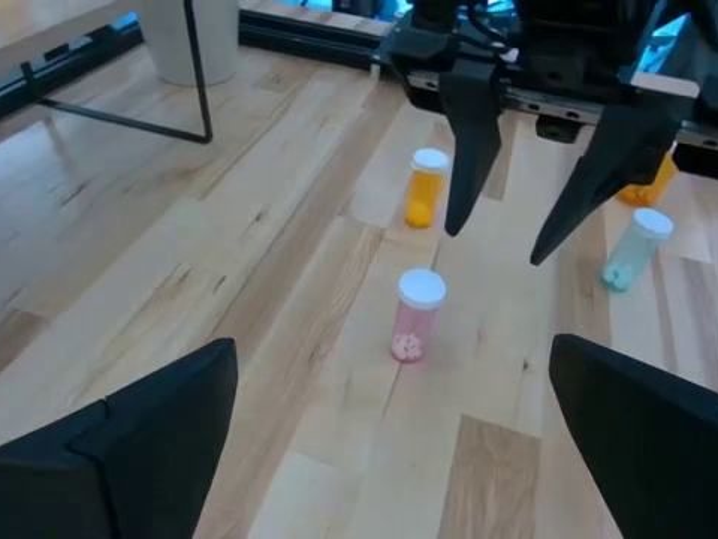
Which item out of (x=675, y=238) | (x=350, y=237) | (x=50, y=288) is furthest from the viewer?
(x=675, y=238)

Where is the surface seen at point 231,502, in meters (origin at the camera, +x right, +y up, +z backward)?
(-0.064, -0.117, -0.240)

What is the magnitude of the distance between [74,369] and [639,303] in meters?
0.392

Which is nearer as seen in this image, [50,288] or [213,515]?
[213,515]

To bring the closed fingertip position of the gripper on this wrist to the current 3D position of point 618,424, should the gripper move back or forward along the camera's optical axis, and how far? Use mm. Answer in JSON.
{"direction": "back", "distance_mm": 26}

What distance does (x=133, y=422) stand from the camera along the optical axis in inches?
2.62

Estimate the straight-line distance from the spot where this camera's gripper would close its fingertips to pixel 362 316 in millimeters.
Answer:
225

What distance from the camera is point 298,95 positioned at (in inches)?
22.26

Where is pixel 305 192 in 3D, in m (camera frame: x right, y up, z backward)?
(-0.047, 0.068, -0.430)

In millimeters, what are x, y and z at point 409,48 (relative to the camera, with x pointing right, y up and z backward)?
(26, 116, -256)

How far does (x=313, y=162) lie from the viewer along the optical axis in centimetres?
46.7

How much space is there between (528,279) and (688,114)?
177 mm

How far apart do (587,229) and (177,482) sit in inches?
16.62

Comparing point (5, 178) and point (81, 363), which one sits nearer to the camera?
point (81, 363)

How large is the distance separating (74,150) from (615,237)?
497mm

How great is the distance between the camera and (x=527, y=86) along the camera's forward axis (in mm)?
247

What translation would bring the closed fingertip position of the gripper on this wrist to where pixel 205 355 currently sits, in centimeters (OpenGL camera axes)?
(-3.8, 0.3, 1.5)

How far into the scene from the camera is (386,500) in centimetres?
24.8

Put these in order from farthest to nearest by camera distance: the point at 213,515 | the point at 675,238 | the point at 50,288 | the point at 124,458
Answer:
1. the point at 675,238
2. the point at 50,288
3. the point at 213,515
4. the point at 124,458

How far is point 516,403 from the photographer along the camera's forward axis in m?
0.296

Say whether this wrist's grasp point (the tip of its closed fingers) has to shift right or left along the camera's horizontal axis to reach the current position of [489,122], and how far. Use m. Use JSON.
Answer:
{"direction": "right", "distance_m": 0.060}

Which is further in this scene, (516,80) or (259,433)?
(259,433)

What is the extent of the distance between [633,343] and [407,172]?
241mm

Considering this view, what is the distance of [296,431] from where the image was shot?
27.0 centimetres

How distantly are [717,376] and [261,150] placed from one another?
41.2cm

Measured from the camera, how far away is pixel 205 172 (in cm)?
43.9

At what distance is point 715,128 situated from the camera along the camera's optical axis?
0.212 metres
